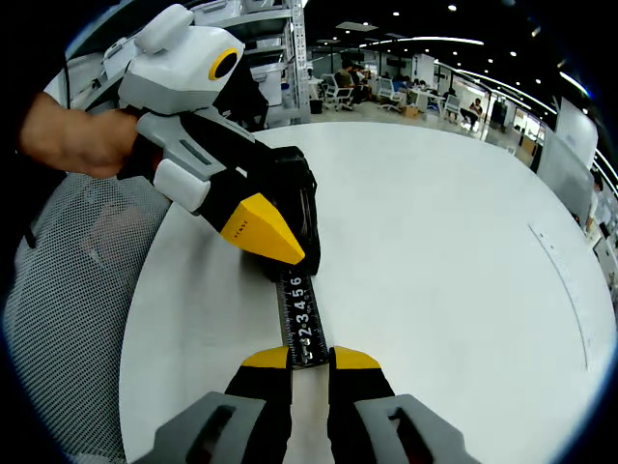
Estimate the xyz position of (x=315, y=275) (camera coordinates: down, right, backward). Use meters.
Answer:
(0.023, 0.003, -0.162)

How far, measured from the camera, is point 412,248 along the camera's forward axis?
0.180m

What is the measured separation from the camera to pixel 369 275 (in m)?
0.164

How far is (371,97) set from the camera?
11.987 feet

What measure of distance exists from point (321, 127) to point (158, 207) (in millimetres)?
404

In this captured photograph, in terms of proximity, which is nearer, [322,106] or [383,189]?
[383,189]

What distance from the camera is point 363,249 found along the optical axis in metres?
0.182

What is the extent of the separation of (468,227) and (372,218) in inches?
5.13

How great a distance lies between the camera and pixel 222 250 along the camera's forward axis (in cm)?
19.0

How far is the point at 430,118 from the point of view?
312.5 cm

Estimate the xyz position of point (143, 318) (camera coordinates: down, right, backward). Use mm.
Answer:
(69, -161, -138)

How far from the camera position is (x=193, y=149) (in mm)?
95

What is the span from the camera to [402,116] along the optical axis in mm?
3226

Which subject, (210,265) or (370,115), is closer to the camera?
(210,265)

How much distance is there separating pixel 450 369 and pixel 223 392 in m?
0.163

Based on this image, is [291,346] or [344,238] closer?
[291,346]

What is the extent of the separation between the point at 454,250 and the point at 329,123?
457 mm

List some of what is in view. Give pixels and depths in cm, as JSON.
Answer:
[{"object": "blade", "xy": [299, 319], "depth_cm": 12.1}]
